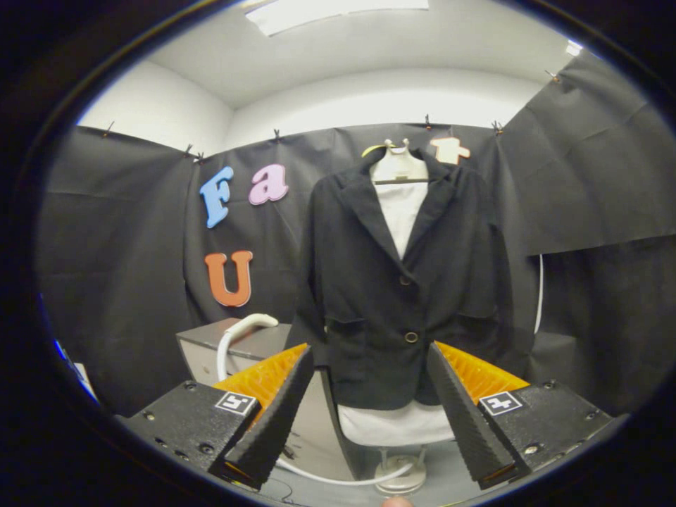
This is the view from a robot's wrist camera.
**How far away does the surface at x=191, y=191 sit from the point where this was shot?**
Estimated at 42.8in.

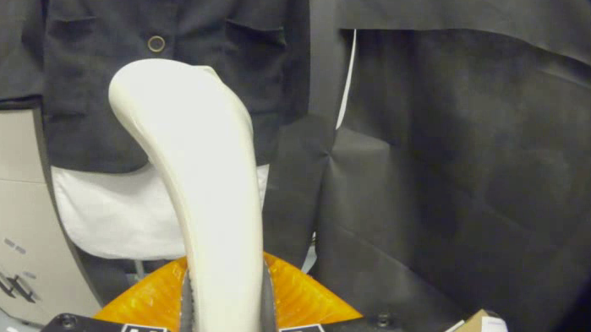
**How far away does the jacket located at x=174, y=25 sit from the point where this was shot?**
Estimated at 11.4in.

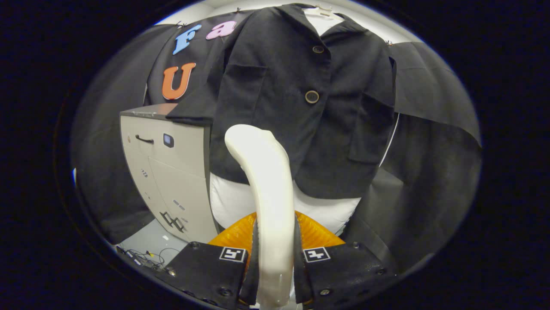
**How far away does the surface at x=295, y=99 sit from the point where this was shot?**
Estimated at 8.2in.

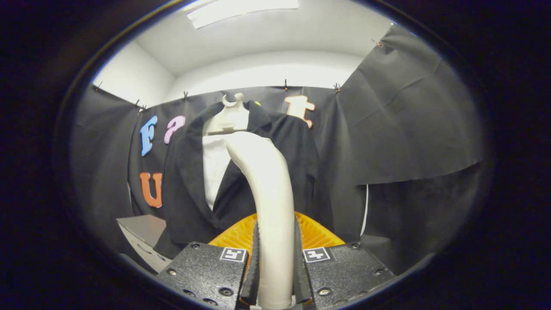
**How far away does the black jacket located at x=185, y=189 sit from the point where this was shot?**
Estimated at 9.8in.

